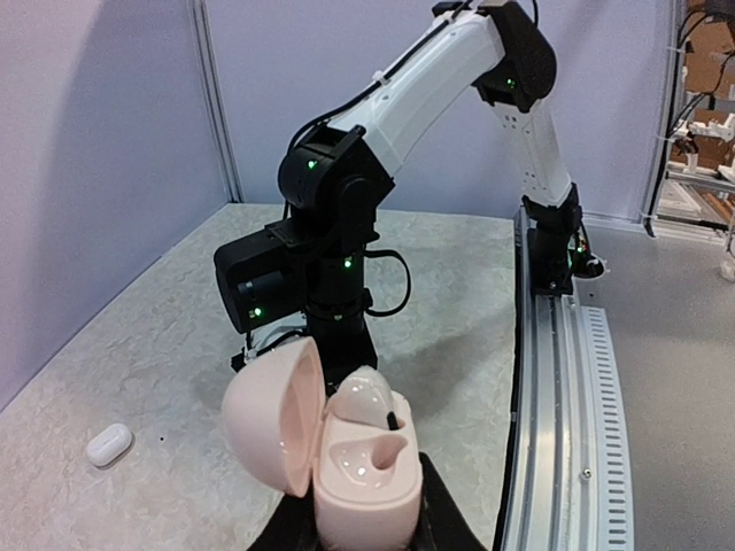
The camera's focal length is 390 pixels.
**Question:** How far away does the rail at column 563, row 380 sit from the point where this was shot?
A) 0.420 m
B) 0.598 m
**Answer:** A

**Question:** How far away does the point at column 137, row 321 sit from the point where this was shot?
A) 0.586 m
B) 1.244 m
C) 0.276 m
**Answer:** A

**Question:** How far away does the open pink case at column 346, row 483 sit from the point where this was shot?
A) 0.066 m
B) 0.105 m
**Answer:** A

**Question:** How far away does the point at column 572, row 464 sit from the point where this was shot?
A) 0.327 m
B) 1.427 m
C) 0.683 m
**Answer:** A

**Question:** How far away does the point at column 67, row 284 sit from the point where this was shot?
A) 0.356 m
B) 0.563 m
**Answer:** B

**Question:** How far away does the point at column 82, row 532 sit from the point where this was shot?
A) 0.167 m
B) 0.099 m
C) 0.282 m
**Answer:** C

